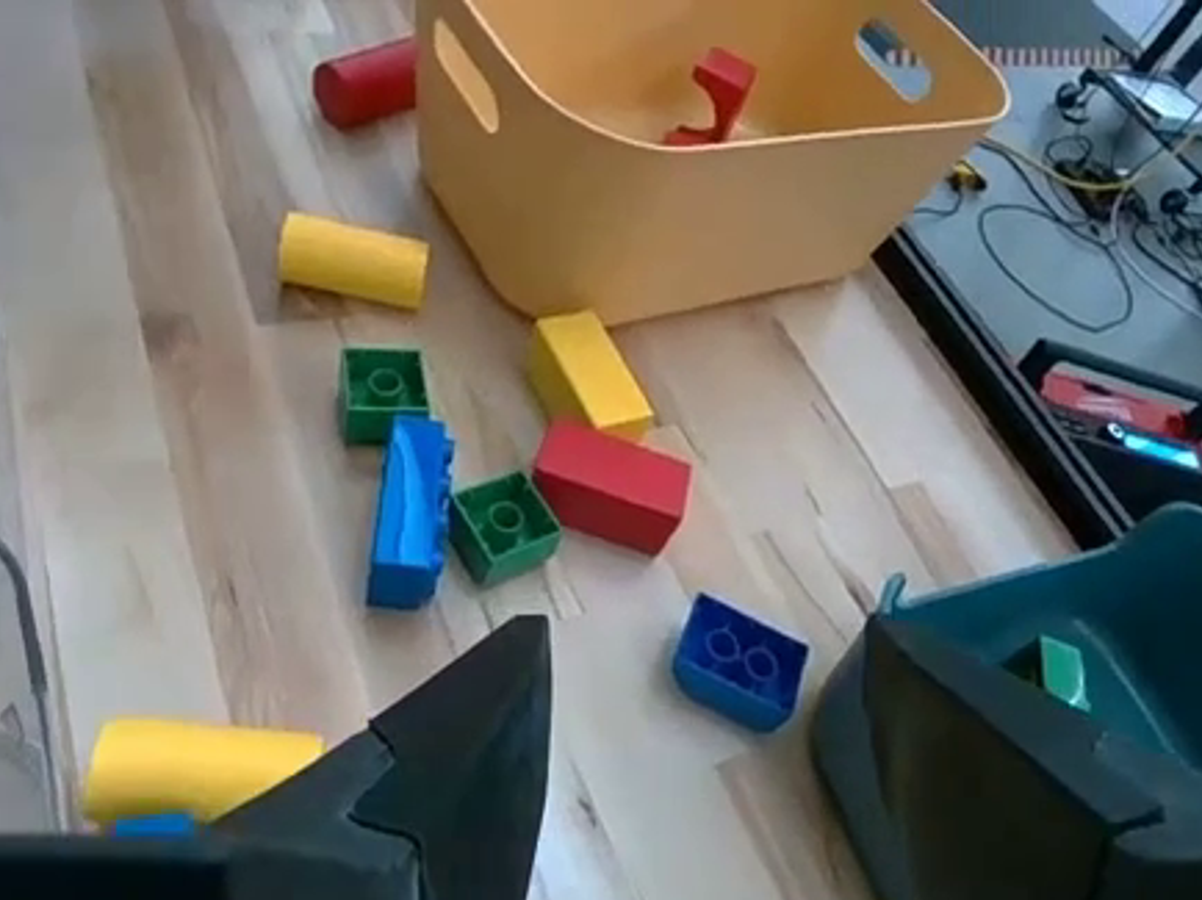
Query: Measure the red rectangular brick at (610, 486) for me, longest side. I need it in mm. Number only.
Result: 60
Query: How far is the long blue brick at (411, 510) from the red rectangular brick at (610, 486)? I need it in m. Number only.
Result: 0.078
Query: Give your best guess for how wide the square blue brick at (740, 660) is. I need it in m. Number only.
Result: 0.049
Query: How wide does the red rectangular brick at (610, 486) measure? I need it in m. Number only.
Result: 0.041
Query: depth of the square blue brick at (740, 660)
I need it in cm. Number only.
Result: 33.3
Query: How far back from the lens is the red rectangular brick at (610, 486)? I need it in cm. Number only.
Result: 34.5
